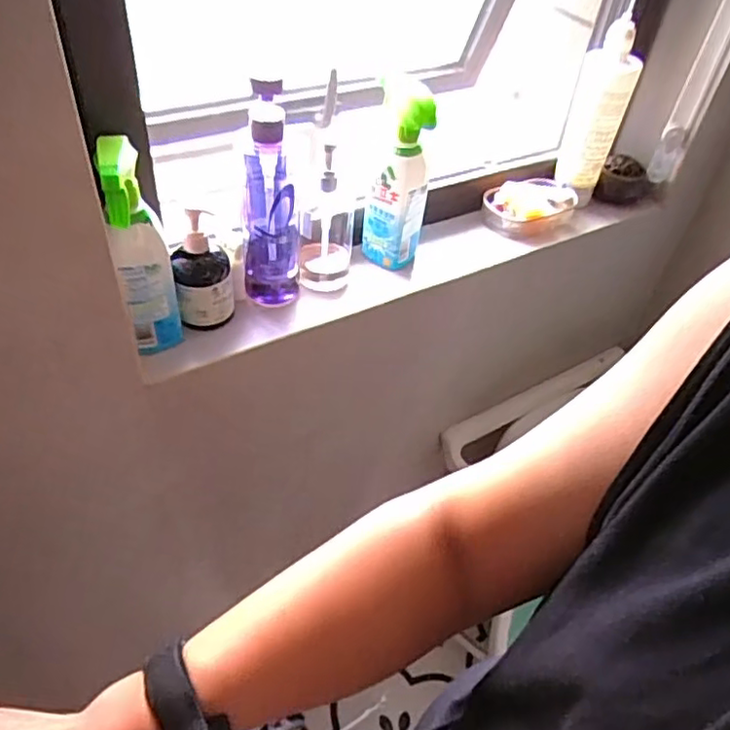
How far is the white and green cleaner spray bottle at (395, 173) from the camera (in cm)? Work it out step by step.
Endpoints: (413, 78), (386, 269)
True span: about 23.7 cm
Span in pixels = sqrt((413 - 386)^2 + (269 - 78)^2) = 193 px
Focal length: about 630 px
Depth = focal length * true span / span in pixels = 630 * 23.7 / 193 = 77.4 cm
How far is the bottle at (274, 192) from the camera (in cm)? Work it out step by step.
Endpoints: (271, 79), (271, 307)
True span: about 25.5 cm
Span in pixels = 307 - 79 = 228 px
Depth = focal length * true span / span in pixels = 630 * 25.5 / 228 = 70.5 cm
